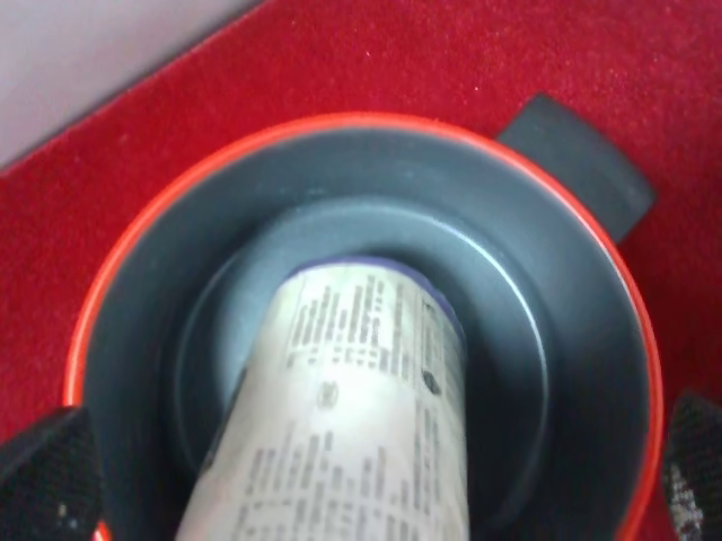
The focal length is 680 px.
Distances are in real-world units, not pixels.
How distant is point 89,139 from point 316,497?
16.9 centimetres

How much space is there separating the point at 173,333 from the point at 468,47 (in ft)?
0.48

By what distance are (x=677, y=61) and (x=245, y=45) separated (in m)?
0.16

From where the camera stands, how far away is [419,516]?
5.15 inches

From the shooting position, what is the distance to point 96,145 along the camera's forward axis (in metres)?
0.24

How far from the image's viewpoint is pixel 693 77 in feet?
0.82

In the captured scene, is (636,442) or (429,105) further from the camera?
(429,105)

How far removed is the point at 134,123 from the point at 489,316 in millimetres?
141

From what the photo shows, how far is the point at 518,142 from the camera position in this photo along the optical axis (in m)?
0.18

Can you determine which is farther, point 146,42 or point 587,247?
point 146,42

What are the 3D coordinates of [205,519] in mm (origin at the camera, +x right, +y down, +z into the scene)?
(-29, 48, 131)

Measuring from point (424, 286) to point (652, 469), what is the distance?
71 millimetres

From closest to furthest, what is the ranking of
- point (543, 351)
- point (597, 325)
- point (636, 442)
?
point (636, 442) < point (597, 325) < point (543, 351)

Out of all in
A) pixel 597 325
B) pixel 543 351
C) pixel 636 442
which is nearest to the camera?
pixel 636 442

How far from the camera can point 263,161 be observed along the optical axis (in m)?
0.18

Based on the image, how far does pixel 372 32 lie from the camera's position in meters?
0.25

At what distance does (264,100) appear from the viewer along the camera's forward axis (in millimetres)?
248

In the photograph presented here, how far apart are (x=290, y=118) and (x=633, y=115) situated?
0.405 ft

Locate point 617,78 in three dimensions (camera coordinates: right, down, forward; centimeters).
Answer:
(9.3, -6.9, 25.1)

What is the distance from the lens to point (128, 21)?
8.91 inches

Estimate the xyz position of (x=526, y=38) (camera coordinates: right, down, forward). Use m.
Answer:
(0.061, -0.084, 0.253)

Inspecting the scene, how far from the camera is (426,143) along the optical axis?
0.589 ft
